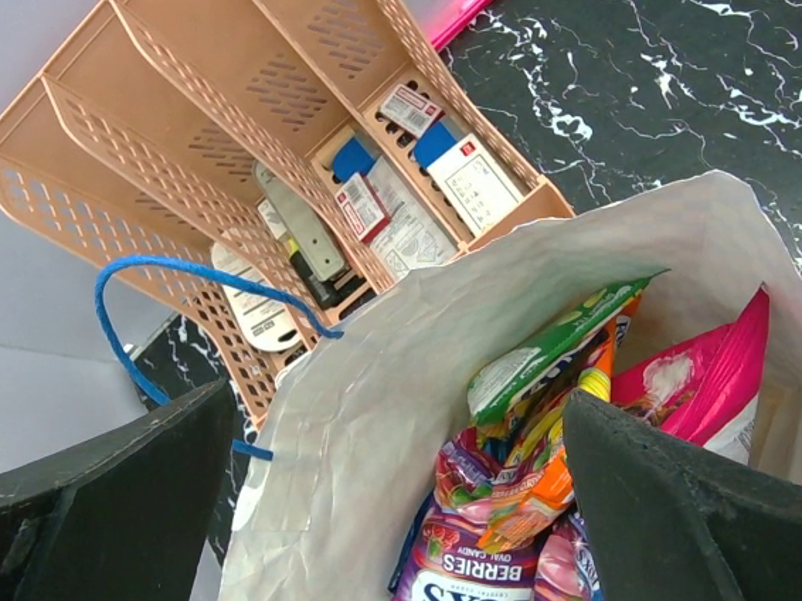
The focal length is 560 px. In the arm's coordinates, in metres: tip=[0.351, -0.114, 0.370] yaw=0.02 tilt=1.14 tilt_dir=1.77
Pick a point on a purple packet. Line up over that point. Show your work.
Purple packet: pixel (490, 573)
Where the gripper would land: (536, 437)
Offset right in the image ≈ -0.038 m
Offset up in the image ≈ -0.087 m
Image right, in the arm's axes = (cos(yaw), sin(yaw)) = (cos(0.02), sin(0.02)) = (1.000, 0.020)
Image up, in the arm's axes = (-sin(yaw), cos(yaw)) = (-0.020, 1.000)
Move = offset right * image right + offset up * image up = -0.038 * (1.000, 0.020) + (-0.087) * (-0.020, 1.000) = (-0.036, -0.088) m
Goal = tip + move = (0.351, -0.114) + (-0.036, -0.088) = (0.315, -0.202) m
Distance to move = sqrt((-0.036)^2 + (-0.088)^2) = 0.095 m
Already lined up (within 0.02 m)? 0.095 >= 0.02, so no
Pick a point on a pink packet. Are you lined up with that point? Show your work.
Pink packet: pixel (710, 376)
Where the gripper would land: (536, 437)
Offset right in the image ≈ 0.090 m
Offset up in the image ≈ 0.018 m
Image right, in the arm's axes = (cos(yaw), sin(yaw)) = (cos(0.02), sin(0.02)) = (1.000, 0.020)
Image up, in the arm's axes = (-sin(yaw), cos(yaw)) = (-0.020, 1.000)
Move = offset right * image right + offset up * image up = 0.090 * (1.000, 0.020) + 0.018 * (-0.020, 1.000) = (0.090, 0.020) m
Goal = tip + move = (0.351, -0.114) + (0.090, 0.020) = (0.441, -0.094) m
Distance to move = sqrt(0.090^2 + 0.020^2) = 0.092 m
Lined up (within 0.02 m)? 0.092 >= 0.02, so no
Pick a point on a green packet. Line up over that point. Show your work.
Green packet: pixel (554, 347)
Where the gripper would land: (536, 437)
Offset right in the image ≈ 0.020 m
Offset up in the image ≈ 0.048 m
Image right, in the arm's axes = (cos(yaw), sin(yaw)) = (cos(0.02), sin(0.02)) = (1.000, 0.020)
Image up, in the arm's axes = (-sin(yaw), cos(yaw)) = (-0.020, 1.000)
Move = offset right * image right + offset up * image up = 0.020 * (1.000, 0.020) + 0.048 * (-0.020, 1.000) = (0.019, 0.048) m
Goal = tip + move = (0.351, -0.114) + (0.019, 0.048) = (0.370, -0.066) m
Distance to move = sqrt(0.019^2 + 0.048^2) = 0.052 m
Already lined up (within 0.02 m)? 0.052 >= 0.02, so no
